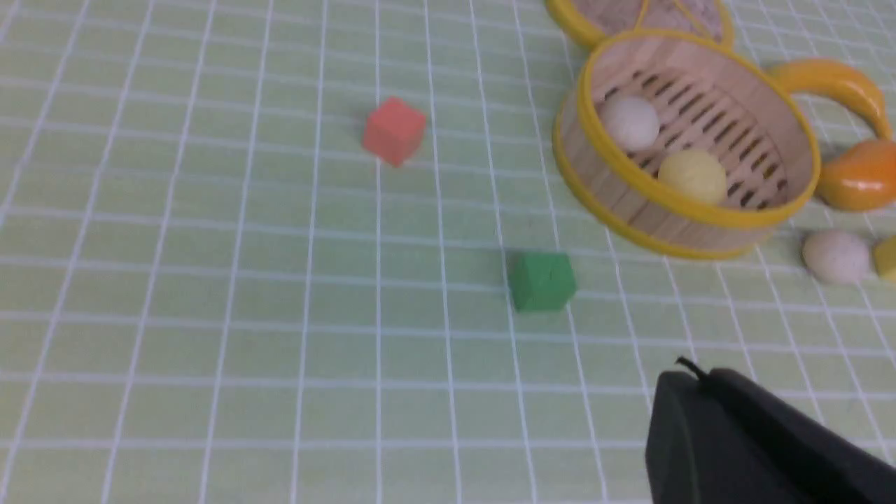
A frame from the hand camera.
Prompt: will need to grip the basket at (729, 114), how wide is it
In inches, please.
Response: It measures about 8.1 inches.

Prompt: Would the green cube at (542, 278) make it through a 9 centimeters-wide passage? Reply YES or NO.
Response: YES

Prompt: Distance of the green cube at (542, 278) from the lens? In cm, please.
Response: 46.1 centimeters from the camera.

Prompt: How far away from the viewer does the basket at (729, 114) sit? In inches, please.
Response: Around 24.0 inches.

